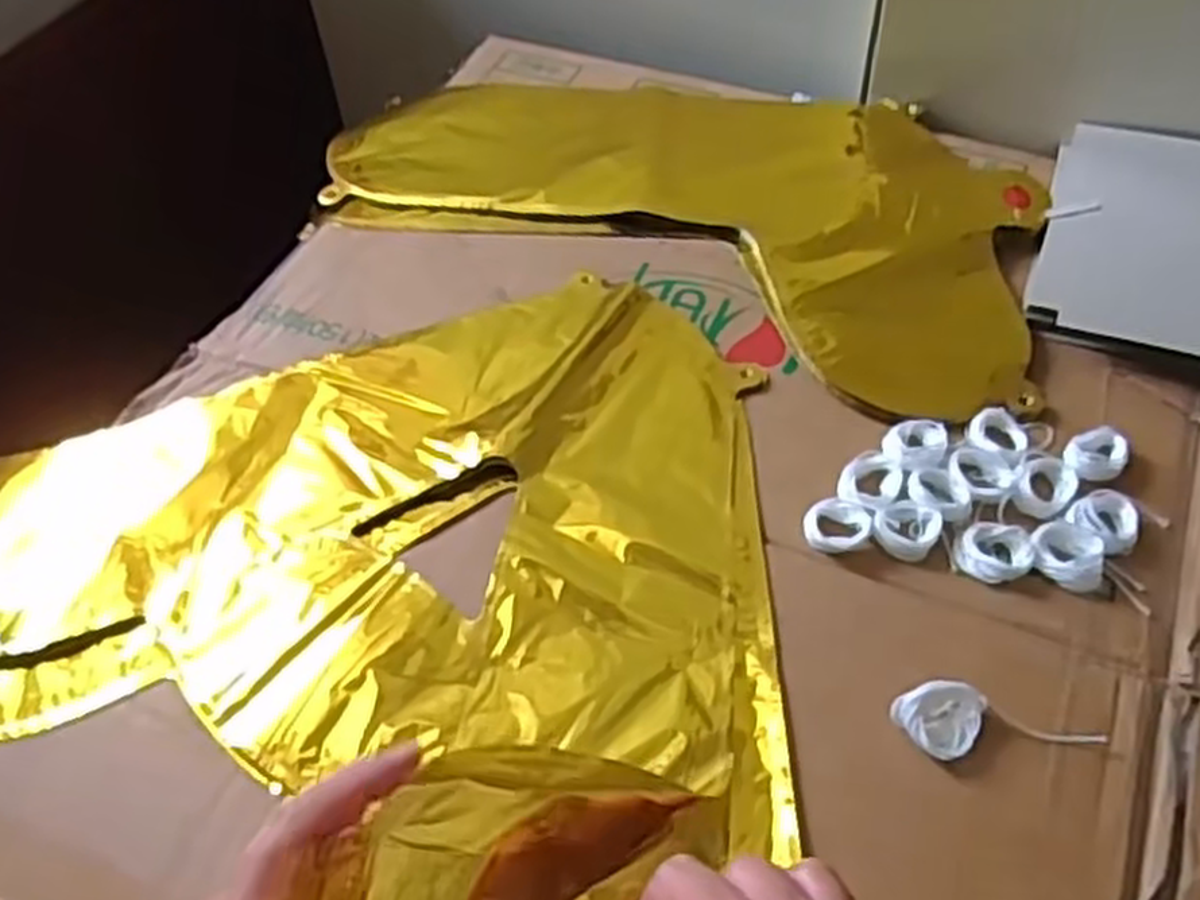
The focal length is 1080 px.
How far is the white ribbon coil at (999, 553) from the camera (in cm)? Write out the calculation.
Edges: (954, 553), (1034, 553)
True size ≈ 3.4 cm
Size in the image = 1034 - 954 = 80 px
Depth = focal length × true size / size in the image = 1080 × 3.4 / 80 = 45.9 cm
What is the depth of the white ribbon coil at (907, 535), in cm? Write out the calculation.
Edges: (872, 530), (942, 530)
True size ≈ 3.0 cm
Size in the image = 942 - 872 = 70 px
Depth = focal length × true size / size in the image = 1080 × 3.0 / 70 = 46.3 cm
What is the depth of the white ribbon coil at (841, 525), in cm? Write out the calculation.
Edges: (802, 525), (872, 525)
True size ≈ 3.0 cm
Size in the image = 872 - 802 = 70 px
Depth = focal length × true size / size in the image = 1080 × 3.0 / 70 = 46.3 cm
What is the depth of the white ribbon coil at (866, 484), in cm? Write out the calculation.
Edges: (837, 480), (904, 480)
True size ≈ 2.9 cm
Size in the image = 904 - 837 = 67 px
Depth = focal length × true size / size in the image = 1080 × 2.9 / 67 = 46.7 cm
